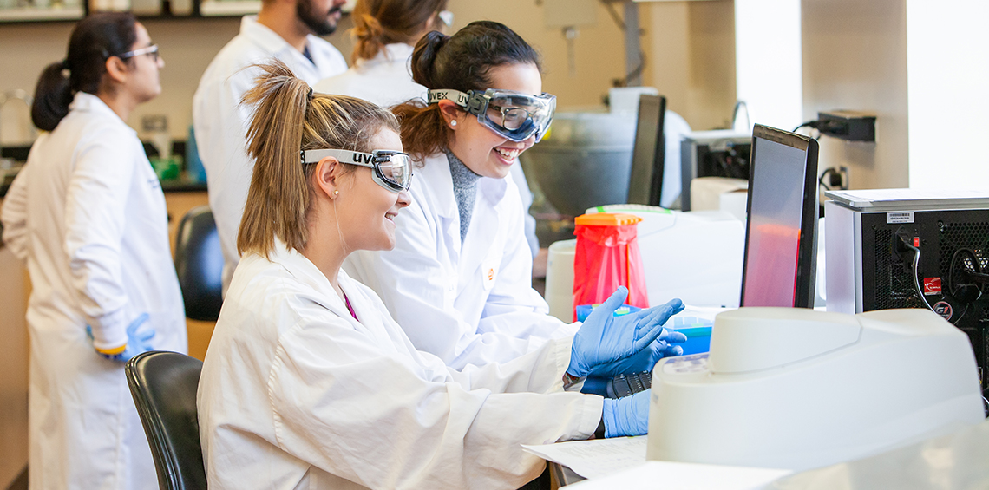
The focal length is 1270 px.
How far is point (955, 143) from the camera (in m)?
2.454
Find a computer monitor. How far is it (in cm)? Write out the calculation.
Position in the image: (781, 219)
Edges: (778, 304), (782, 130)
Size in the image = √((782 − 778)² + (304 − 130)²) = 174 px
Actual size ≈ 27.4 cm
Depth = focal length × actual size / size in the image = 1270 × 27.4 / 174 = 200.0 cm
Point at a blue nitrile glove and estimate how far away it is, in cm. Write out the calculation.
Position in the image: (616, 333)
Edges: (570, 359), (679, 300)
Size in the image = √((679 − 570)² + (359 − 300)²) = 124 px
Actual size ≈ 19.9 cm
Depth = focal length × actual size / size in the image = 1270 × 19.9 / 124 = 203.8 cm
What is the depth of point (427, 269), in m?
2.315
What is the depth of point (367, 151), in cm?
204.4
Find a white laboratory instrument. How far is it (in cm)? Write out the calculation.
Position in the image: (813, 388)
Edges: (650, 411), (973, 369)
Size in the image = √((973 − 650)² + (411 − 369)²) = 326 px
Actual size ≈ 38.9 cm
Depth = focal length × actual size / size in the image = 1270 × 38.9 / 326 = 151.5 cm
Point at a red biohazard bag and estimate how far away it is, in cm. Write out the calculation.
Position in the image: (607, 260)
Edges: (605, 212), (609, 296)
Size in the image = √((609 − 605)² + (296 − 212)²) = 84 px
Actual size ≈ 15.7 cm
Depth = focal length × actual size / size in the image = 1270 × 15.7 / 84 = 237.4 cm
